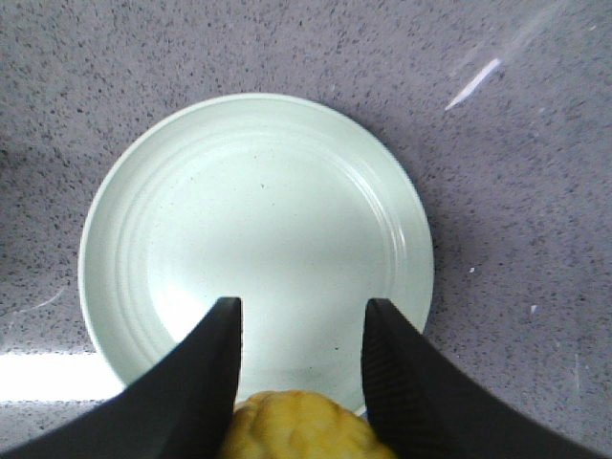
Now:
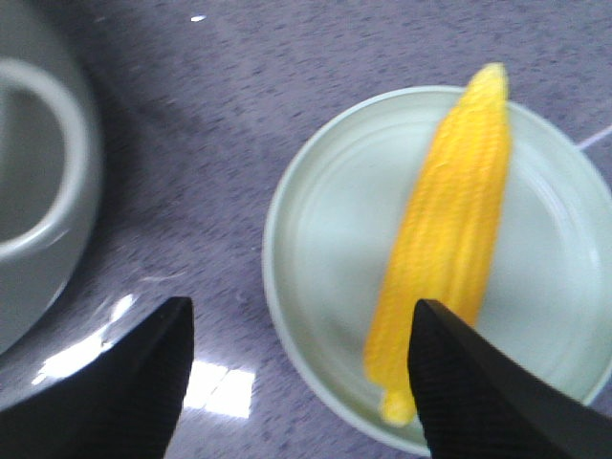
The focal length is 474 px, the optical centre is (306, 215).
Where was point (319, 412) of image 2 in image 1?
hidden
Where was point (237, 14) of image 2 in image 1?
[32, 35]
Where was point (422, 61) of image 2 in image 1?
[232, 59]
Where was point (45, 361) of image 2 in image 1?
out of view
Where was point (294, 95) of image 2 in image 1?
[104, 111]
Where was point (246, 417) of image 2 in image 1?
hidden
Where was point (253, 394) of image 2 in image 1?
hidden
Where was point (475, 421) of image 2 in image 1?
on the gripper
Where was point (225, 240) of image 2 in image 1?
[52, 271]
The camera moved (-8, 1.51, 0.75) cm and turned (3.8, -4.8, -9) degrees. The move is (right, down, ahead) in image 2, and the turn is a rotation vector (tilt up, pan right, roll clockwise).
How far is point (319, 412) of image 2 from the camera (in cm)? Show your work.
Match in image 1: hidden, so can't triangulate
Depth by eye ≈ 26.5 cm
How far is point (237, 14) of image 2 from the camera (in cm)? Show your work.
Match in image 1: (32, 35)
Lens distortion: small
Corrected for the turn = (32, 35) rotated by (-3.8, 4.8, 9) degrees = (115, 42)
Disparity in x = 115 − 237 = -122 px
Pixels from centre = 115 − 306 = -191 px
Depth = (focal length × move right − pixels from centre × move ahead) ÷ disparity = (474 × (-8) − (-191) × 0.75) ÷ (-122) = (-3792 − (-143.25)) ÷ (-122) = -3648.75 ÷ (-122) = 29.9 cm
